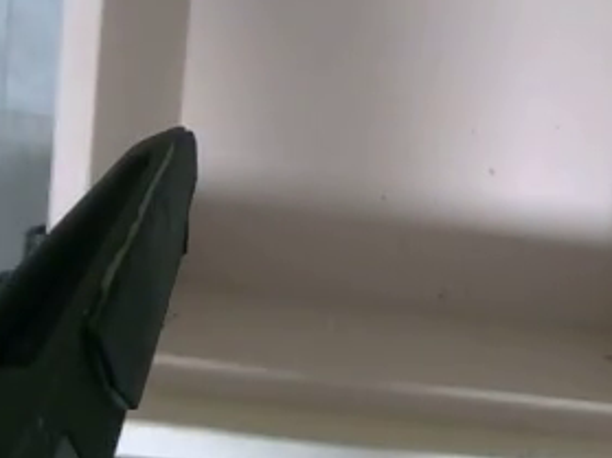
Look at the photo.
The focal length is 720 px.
> Between the spot at 341,51 and the drawer near 442,20, how far is it? [m] No need to be exact. Reply in plain English.
That's roughly 0.07 m.
> Please report the distance between the lens and the spot at 16,38. [m] No need to be exact. Reply in plain English.
I'd estimate 0.87 m.
> What is the depth value of the drawer near 442,20? [m] No need to be exact. Reply in plain English.
Maybe 0.44 m.
